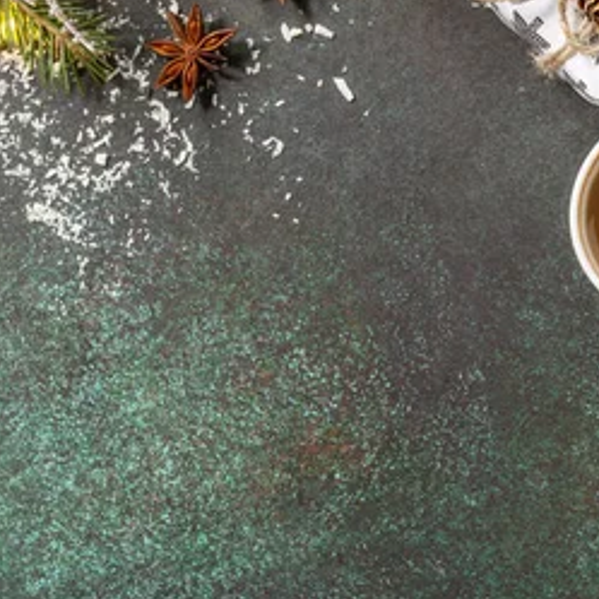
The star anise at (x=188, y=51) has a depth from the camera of 30 inches.
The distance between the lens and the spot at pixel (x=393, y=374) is 30 inches.
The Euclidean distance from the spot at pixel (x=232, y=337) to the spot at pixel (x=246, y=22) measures 5 inches.
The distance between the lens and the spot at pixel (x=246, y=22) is 31 inches.
